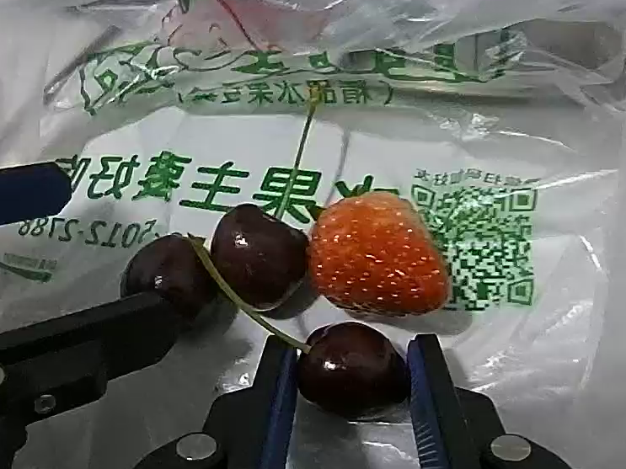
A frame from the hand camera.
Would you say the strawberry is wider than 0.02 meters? yep
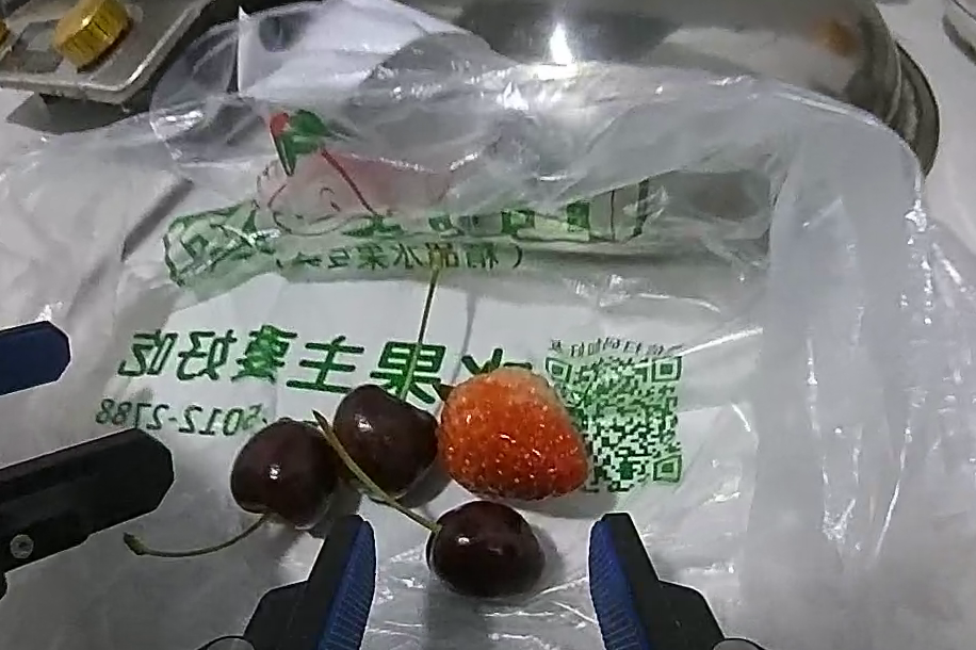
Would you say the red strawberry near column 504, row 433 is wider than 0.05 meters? nope
